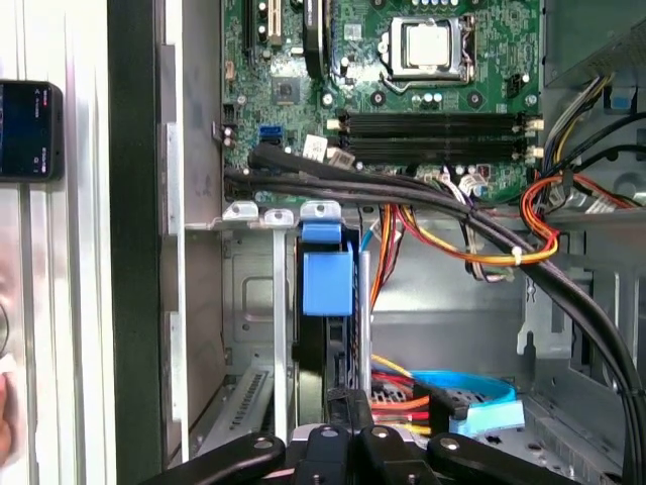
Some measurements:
**Distance from the disk @ (327, 284) to the phone @ (31, 131)?
A) 262 cm B) 29 cm C) 126 cm D) 61 cm**
B

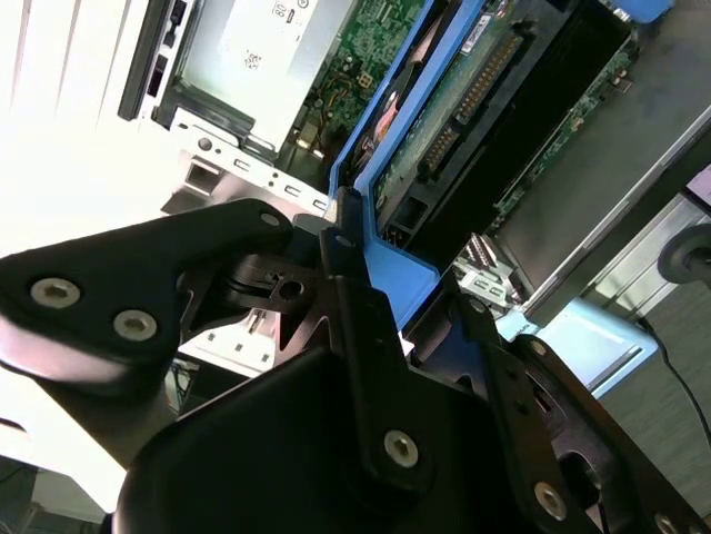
**Distance from the disk @ (478, 78) to point (421, 424)?
A) 10 cm B) 5 cm**
A

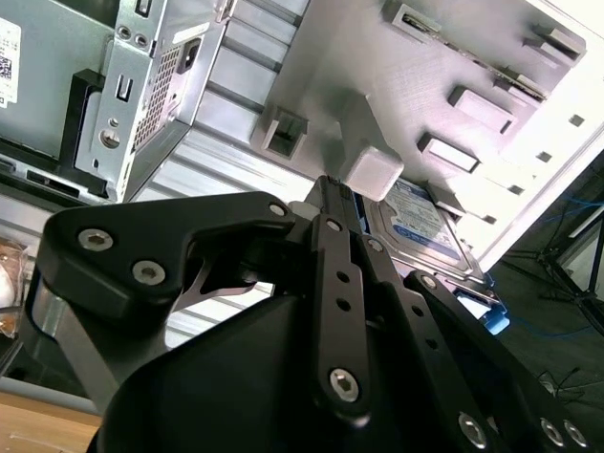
**Distance from the disk @ (418, 221) to point (593, 245)?
A) 38 cm B) 128 cm C) 70 cm D) 236 cm**
B

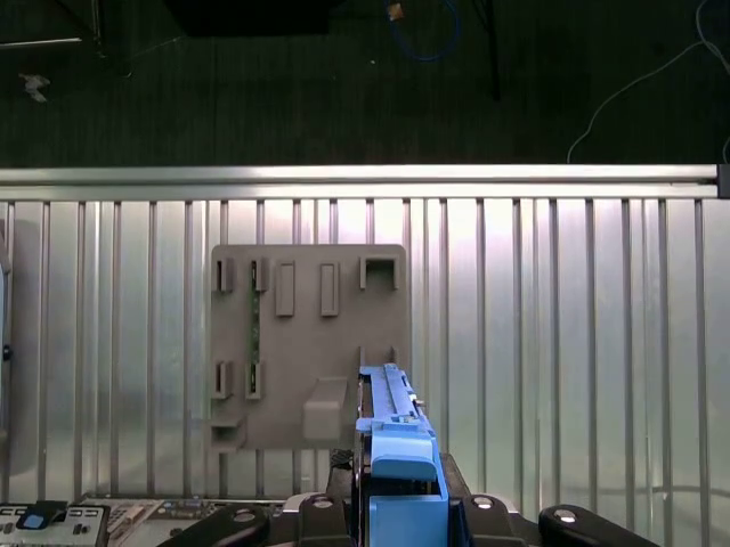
**Distance from the grey fixture plate @ (309, 331) to the slatted table @ (548, 343)?
A) 37 cm B) 18 cm C) 53 cm D) 26 cm**
D

